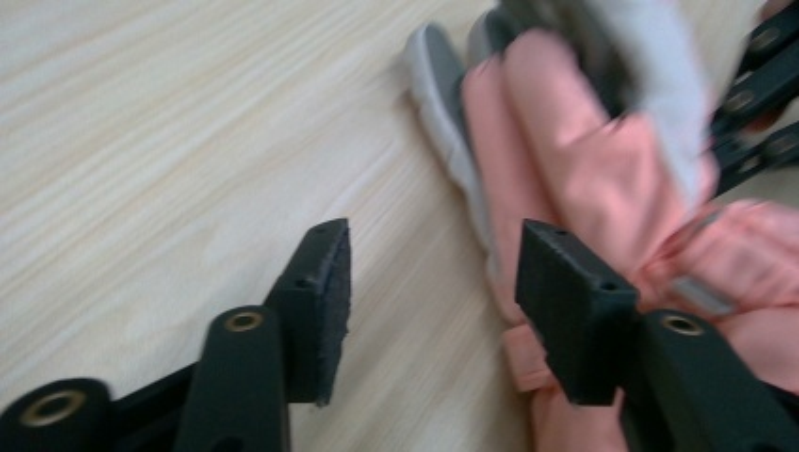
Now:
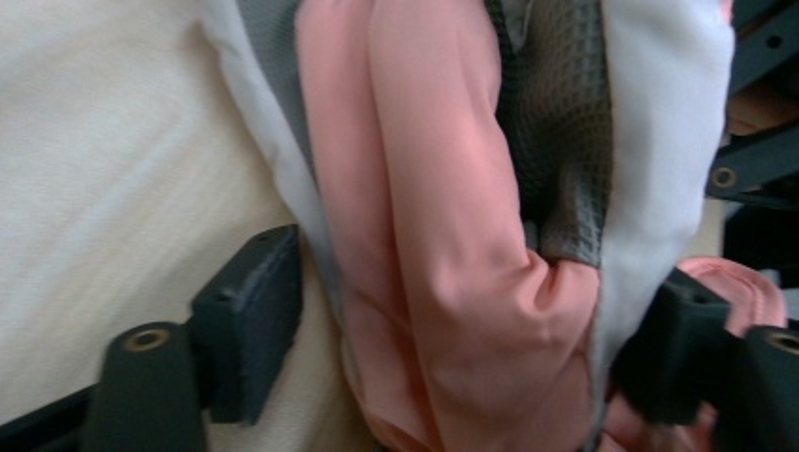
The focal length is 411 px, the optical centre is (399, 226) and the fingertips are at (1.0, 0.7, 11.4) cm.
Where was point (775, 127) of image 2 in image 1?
out of view
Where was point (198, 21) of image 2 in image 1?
[409, 89]
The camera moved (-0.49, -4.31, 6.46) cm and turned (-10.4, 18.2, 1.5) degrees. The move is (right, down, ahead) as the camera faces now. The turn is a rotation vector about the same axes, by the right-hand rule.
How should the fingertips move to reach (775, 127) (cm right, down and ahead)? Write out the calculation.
Same point in image 1: out of view, so can't triangulate
Depth by eye: about 14.3 cm
Right of the camera = (x - centre x) * depth / focal length = (775 - 399) * 14.3 / 411 = 13.1 cm
Down from the camera = (y - centre y) * depth / focal length = (127 - 226) * 14.3 / 411 = -3.4 cm
From the fingertips = (right, down, depth) - fingertips = (13.1, -3.4, 14.3) - (1.0, 0.7, 11.4) = (12.1, -4.1, 2.9) cm
Between the fingers? no
